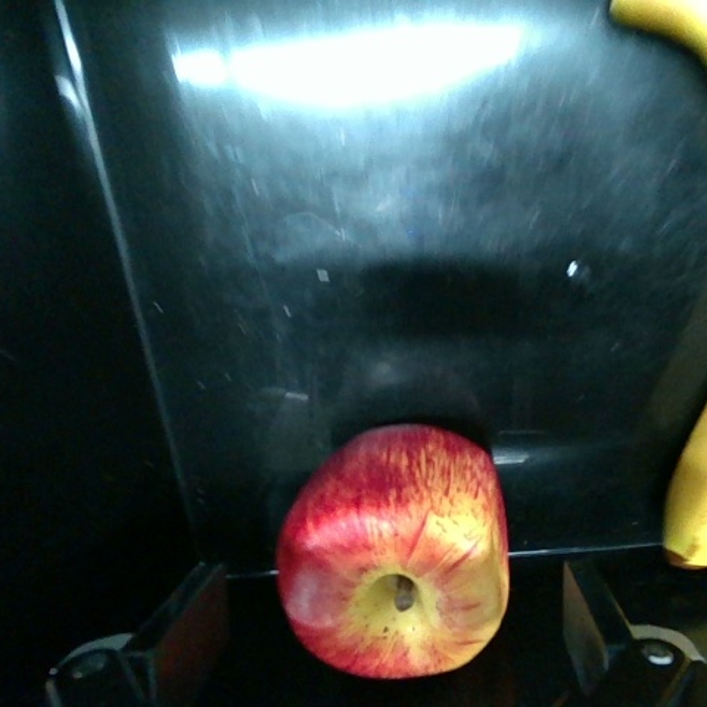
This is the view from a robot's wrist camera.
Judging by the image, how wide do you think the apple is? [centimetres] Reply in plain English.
That'd be about 7 cm.
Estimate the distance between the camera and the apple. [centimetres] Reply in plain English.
It's 15 cm away.
